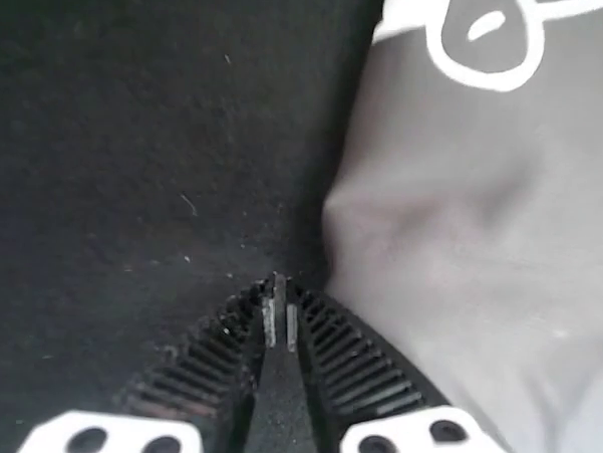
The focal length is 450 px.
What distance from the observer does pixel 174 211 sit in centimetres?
14.2

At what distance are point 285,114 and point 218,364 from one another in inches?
2.90

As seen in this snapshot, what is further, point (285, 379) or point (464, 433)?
point (285, 379)

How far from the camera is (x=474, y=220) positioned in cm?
15.1

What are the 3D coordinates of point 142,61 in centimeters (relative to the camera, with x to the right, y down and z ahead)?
(-4.6, -4.8, 13.1)

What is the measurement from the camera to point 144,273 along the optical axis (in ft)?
0.482

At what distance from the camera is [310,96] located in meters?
0.134

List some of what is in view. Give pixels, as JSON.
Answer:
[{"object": "grey shirt", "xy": [486, 233]}]

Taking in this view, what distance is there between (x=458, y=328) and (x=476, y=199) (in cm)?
4.4

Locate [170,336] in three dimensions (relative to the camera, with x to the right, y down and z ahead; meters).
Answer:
(-0.044, 0.037, 0.152)

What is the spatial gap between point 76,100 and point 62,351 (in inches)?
3.24

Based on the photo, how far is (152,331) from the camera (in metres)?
0.152

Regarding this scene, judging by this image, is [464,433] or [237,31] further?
[237,31]

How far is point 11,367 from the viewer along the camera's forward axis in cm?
15.6

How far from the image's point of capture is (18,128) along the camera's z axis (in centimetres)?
13.5

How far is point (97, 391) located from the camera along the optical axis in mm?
158

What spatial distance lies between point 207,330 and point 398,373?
1.78 inches
